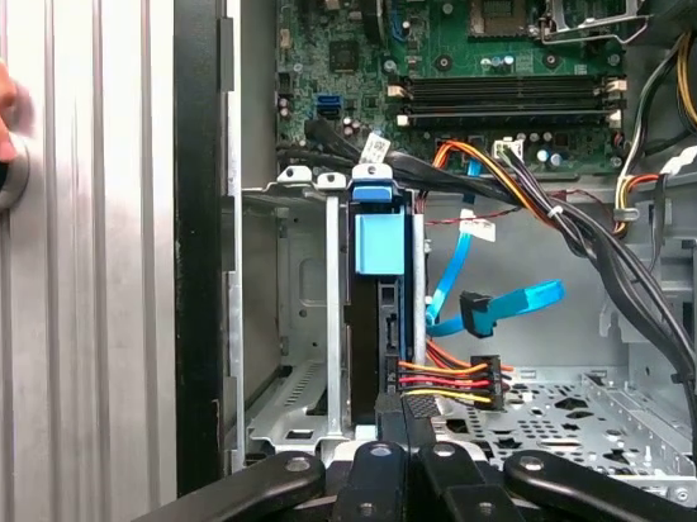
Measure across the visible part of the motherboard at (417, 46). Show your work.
Physical span: about 24.3 cm
Edge pixels: (278, 46), (622, 46)
Apparent span = 622 - 278 = 344 px
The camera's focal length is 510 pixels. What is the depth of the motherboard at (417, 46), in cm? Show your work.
Depth = focal length * physical span / apparent span = 510 * 24.3 / 344 = 36.0 cm
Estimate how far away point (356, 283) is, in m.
0.224
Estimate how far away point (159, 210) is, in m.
0.392
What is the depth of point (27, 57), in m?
0.400
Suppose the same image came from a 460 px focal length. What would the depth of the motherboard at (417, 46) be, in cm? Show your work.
Depth = focal length * physical span / apparent span = 460 * 24.3 / 344 = 32.5 cm
